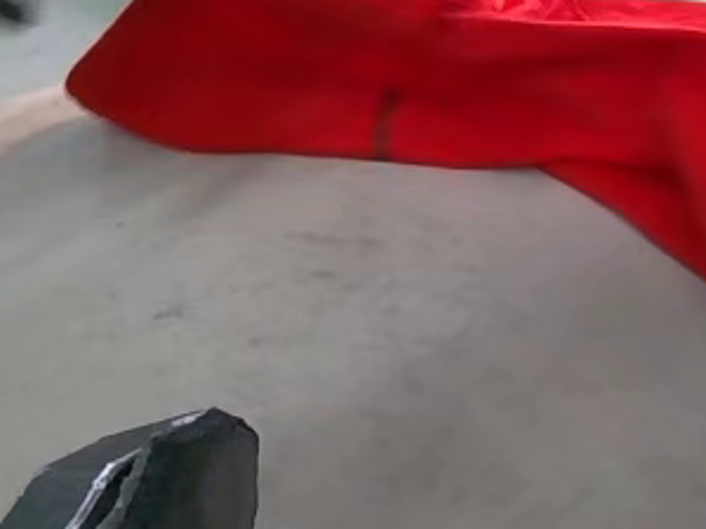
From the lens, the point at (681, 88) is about 0.254m away.
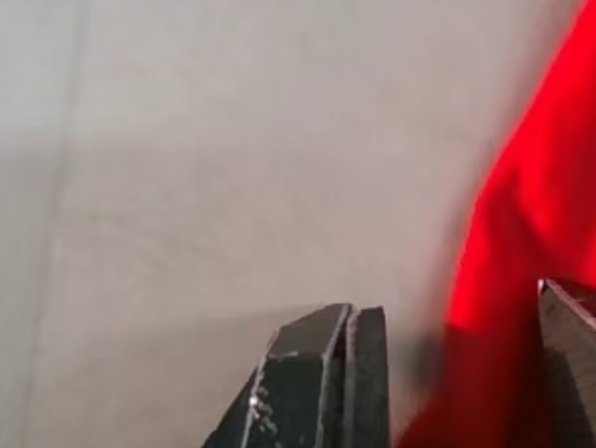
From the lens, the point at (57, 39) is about 0.127m away.
